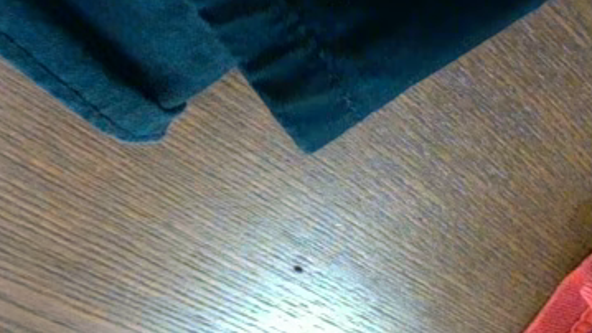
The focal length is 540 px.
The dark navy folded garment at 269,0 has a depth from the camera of 8.5cm.
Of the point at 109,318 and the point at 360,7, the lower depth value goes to the point at 360,7.
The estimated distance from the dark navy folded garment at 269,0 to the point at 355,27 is 1.4cm.
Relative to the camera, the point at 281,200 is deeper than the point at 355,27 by 6.4cm.
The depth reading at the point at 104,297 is 15.6cm.
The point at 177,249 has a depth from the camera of 15.2cm.
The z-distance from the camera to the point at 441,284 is 17.2cm.
